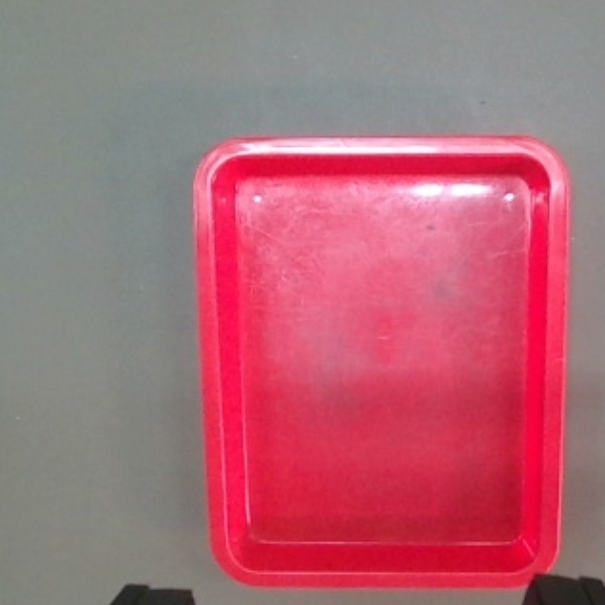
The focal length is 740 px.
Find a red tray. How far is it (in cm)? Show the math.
Location: (381, 276)
Opposite edges: (381, 138), (381, 584)
Apparent span = 584 - 138 = 446 px
True span ≈ 33.3 cm
Distance from the camera = focal length × true span / apparent span = 740 × 33.3 / 446 = 55.3 cm
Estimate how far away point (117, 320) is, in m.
0.572
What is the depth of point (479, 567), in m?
0.574
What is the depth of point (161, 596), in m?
0.201
